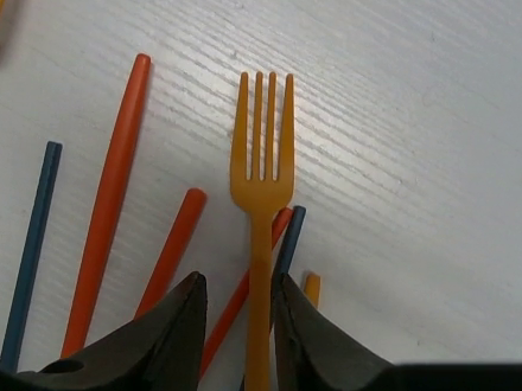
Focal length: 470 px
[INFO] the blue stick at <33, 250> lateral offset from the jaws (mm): left: 75
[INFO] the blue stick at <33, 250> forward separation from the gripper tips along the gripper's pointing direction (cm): 1.8
